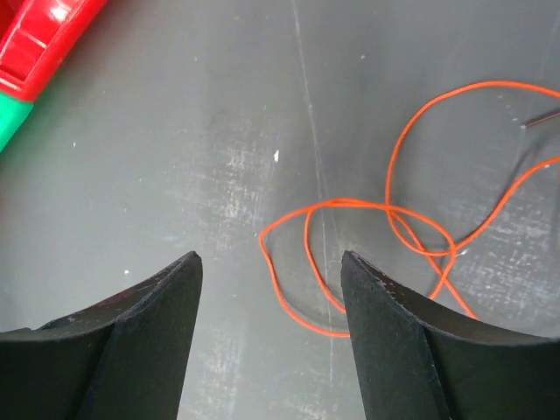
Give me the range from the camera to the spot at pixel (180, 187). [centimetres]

about 23.4 cm

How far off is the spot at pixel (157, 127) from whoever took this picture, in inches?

about 9.1 in

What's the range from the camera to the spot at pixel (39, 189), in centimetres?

about 28.9 cm

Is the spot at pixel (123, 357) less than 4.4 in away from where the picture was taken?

yes

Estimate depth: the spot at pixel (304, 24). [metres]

about 0.180 m

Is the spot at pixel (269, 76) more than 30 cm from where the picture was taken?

no

